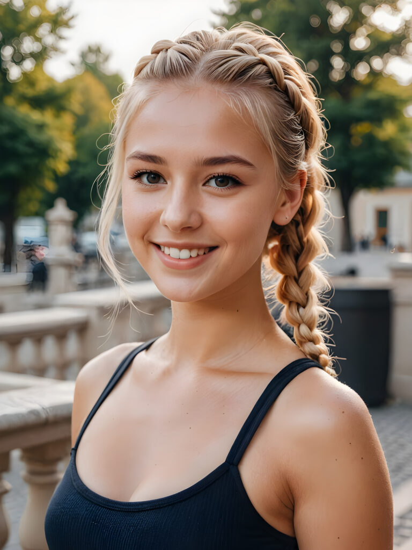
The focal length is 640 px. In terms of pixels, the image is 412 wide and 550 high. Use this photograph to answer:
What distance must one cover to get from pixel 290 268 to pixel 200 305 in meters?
0.28

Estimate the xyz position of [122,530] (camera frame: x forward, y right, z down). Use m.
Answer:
(1.38, -0.18, 0.55)

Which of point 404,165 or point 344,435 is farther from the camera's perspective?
point 404,165

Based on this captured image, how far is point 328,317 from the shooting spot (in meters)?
1.99

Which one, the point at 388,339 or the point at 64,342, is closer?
the point at 64,342

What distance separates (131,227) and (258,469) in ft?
2.06

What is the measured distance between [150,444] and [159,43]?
0.99 m

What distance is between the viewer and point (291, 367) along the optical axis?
144 centimetres

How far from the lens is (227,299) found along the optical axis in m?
1.59

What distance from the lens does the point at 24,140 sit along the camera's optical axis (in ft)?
79.8

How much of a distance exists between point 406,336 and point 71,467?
5.97 m

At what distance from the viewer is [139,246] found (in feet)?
5.05

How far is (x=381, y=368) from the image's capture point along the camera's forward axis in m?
6.86

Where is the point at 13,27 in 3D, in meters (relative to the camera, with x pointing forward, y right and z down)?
(23.17, -7.03, -9.03)

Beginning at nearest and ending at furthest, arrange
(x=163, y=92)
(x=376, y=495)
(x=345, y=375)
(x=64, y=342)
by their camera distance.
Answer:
(x=376, y=495) → (x=163, y=92) → (x=64, y=342) → (x=345, y=375)

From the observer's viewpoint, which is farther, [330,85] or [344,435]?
[330,85]

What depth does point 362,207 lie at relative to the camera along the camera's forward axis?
54.1 meters

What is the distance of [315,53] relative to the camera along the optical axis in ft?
99.1

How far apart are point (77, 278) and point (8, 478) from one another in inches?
761

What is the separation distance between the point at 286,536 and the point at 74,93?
87.6ft

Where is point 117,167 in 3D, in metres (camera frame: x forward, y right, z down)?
(1.68, -0.23, -0.28)

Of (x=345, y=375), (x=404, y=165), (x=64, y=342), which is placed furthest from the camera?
(x=404, y=165)

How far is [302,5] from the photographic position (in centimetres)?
2986
